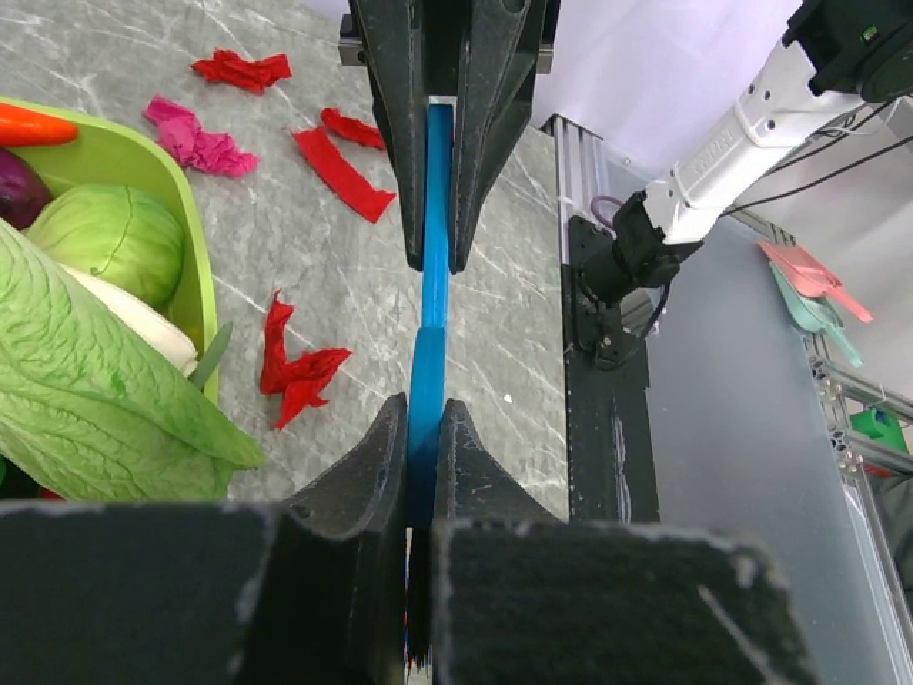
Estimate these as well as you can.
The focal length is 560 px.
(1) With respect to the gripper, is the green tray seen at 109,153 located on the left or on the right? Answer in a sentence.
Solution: From the hand's current position, the green tray seen at 109,153 is to the left.
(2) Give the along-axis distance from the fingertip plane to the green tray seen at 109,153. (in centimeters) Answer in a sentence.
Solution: Measured along the approach axis, the fingertips are short of the green tray seen at 109,153 by 27.1 cm.
